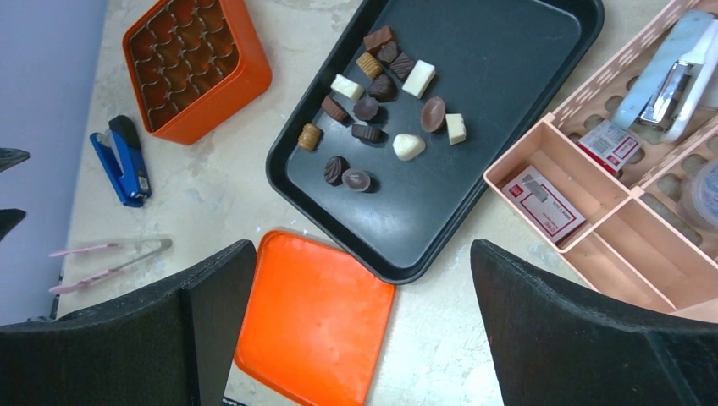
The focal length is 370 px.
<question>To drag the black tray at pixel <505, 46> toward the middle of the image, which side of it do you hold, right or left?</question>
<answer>Left.</answer>
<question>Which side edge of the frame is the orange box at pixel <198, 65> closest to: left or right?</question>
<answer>Left.</answer>
